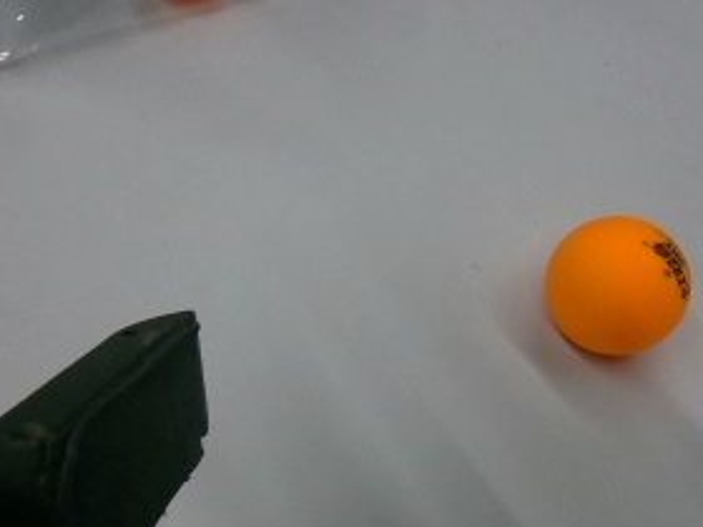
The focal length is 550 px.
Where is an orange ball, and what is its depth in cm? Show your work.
Location: (621, 274)
Endpoints: (567, 235), (666, 335)
Size in the image = sqrt((666 - 567)^2 + (335 - 235)^2) = 141 px
True size: about 3.8 cm
Distance = focal length * true size / size in the image = 550 * 3.8 / 141 = 14.8 cm
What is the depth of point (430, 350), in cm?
16.6
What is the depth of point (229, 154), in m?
0.21
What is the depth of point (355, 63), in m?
0.24
